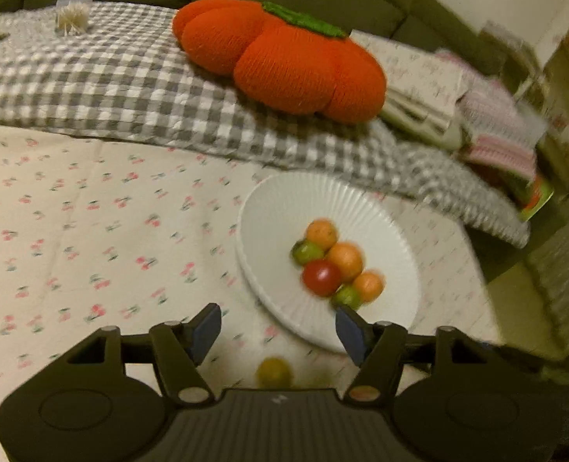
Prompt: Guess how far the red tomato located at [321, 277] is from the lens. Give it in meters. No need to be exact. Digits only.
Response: 0.26

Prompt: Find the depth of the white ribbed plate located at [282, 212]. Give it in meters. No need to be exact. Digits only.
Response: 0.31

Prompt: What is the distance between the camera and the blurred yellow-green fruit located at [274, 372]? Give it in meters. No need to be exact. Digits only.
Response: 0.20

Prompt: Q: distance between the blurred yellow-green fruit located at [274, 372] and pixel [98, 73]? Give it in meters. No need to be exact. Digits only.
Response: 0.39

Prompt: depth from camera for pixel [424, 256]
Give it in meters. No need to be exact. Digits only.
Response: 0.41

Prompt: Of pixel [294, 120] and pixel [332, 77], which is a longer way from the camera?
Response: pixel [294, 120]

